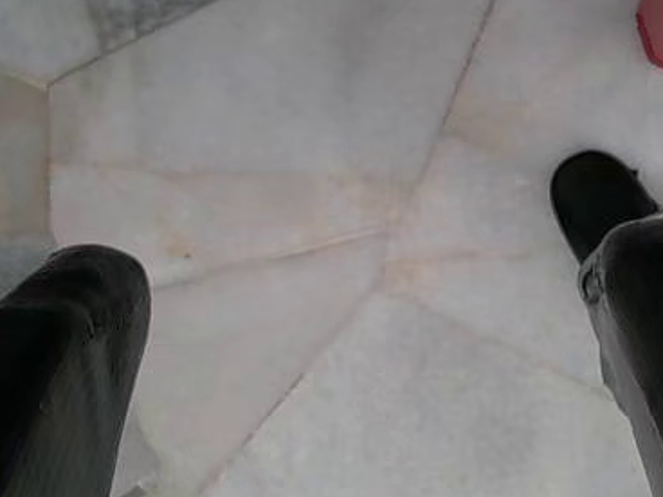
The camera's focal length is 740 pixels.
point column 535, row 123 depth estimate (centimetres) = 60
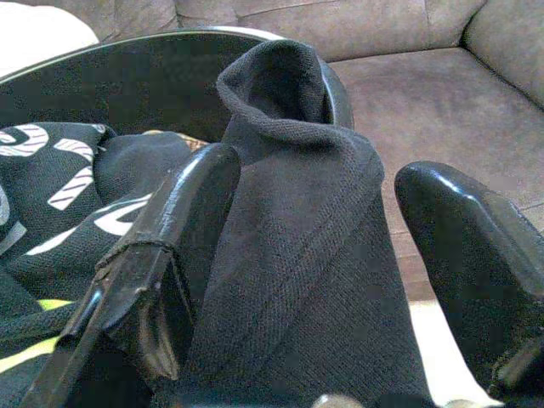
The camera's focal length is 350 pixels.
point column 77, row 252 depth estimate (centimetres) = 12
